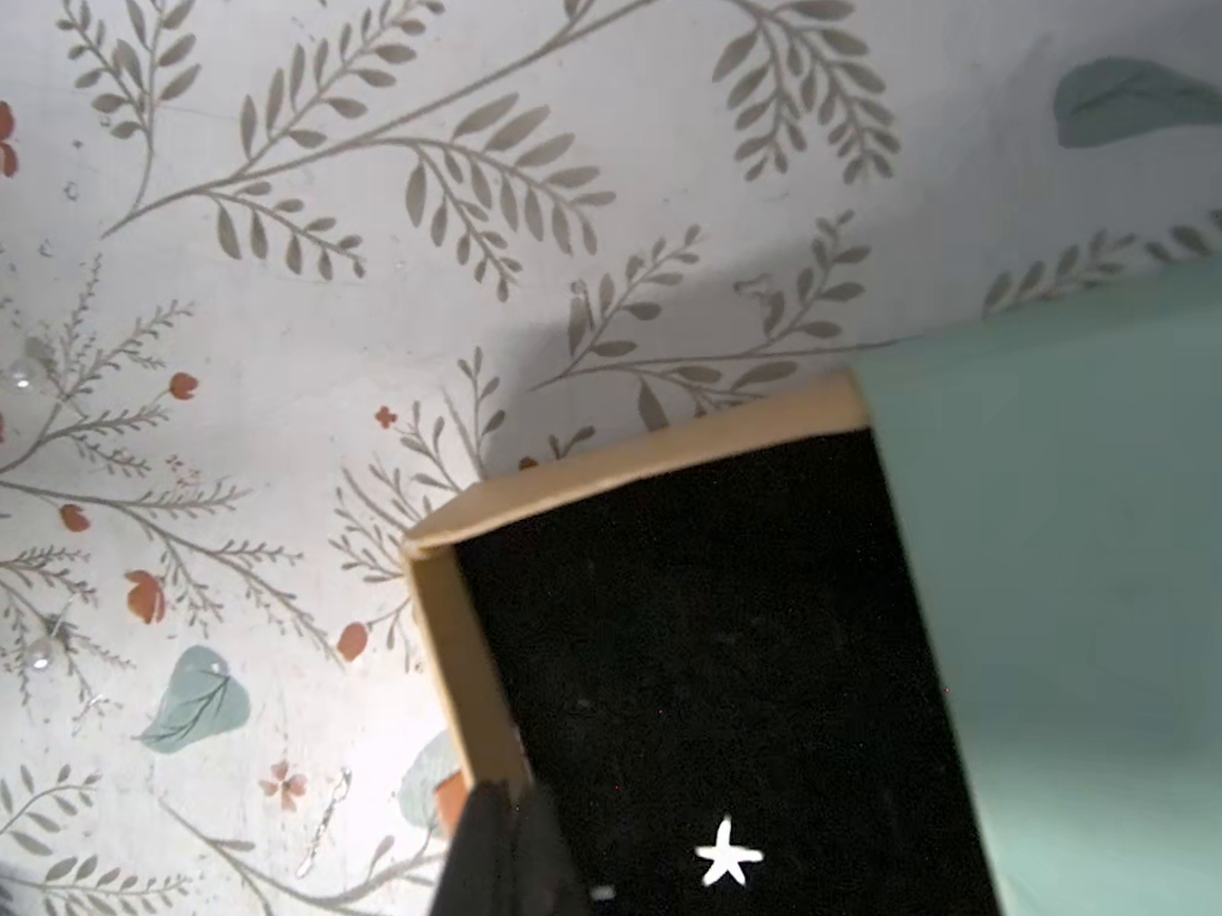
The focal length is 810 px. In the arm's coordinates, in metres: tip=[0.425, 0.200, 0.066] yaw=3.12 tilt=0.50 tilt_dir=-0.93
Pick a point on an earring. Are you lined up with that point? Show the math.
Earring: pixel (729, 850)
Where the gripper would land: (597, 698)
Offset right in the image ~ 0.020 m
Offset up in the image ~ -0.021 m
Image right, in the arm's axes = (cos(yaw), sin(yaw)) = (cos(3.12), sin(3.12)) = (-1.000, 0.022)
Image up, in the arm's axes = (-sin(yaw), cos(yaw)) = (-0.022, -1.000)
Move = offset right * image right + offset up * image up = 0.020 * (-1.000, 0.022) + (-0.021) * (-0.022, -1.000) = (-0.020, 0.021) m
New position = tip + move = (0.425, 0.200) + (-0.020, 0.021) = (0.405, 0.221) m
Length of the move = sqrt((-0.020)**2 + 0.021**2) = 0.029 m
Lined up (within 0.02 m)? 0.029 >= 0.02, so no
